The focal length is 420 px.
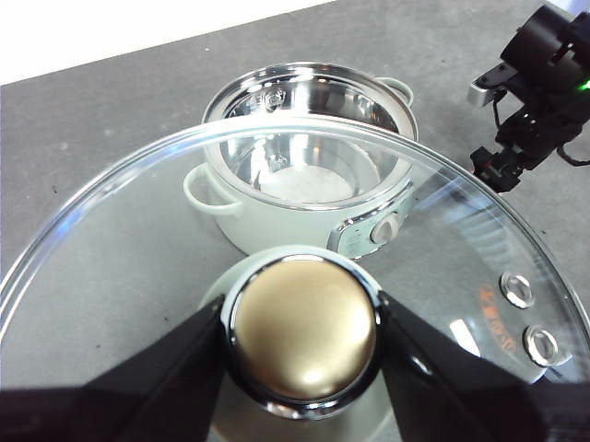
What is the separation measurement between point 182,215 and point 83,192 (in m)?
0.38

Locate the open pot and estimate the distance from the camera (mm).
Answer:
(309, 207), 391 mm

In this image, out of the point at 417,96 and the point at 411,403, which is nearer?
the point at 411,403

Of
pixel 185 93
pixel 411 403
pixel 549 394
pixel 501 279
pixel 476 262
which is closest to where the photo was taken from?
pixel 549 394

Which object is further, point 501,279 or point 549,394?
point 501,279

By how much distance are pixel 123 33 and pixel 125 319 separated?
0.54 metres

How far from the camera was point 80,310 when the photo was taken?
464mm

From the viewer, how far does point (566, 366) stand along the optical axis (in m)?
0.38

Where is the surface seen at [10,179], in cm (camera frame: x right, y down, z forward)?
(-39.9, -5.9, 57.6)

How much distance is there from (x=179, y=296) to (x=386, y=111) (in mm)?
326

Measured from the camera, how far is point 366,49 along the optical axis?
79.2 cm

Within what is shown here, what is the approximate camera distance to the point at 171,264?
503 mm

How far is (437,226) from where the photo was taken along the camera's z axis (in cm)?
54.3

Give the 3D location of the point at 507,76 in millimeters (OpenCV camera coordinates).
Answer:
(208, -147, 426)

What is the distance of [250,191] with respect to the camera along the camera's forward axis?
397mm

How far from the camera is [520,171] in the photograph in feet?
1.61

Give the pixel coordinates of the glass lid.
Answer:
[111, 268]

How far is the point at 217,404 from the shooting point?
0.11 meters

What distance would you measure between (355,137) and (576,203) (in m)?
0.50
